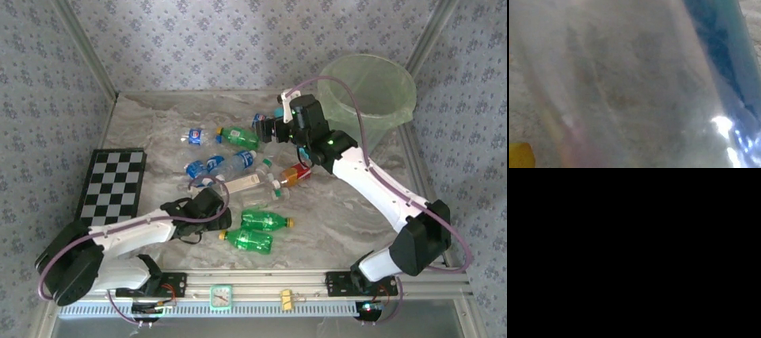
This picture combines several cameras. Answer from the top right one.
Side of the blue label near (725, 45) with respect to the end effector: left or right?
right

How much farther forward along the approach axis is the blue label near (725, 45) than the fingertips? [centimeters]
3.0 centimeters

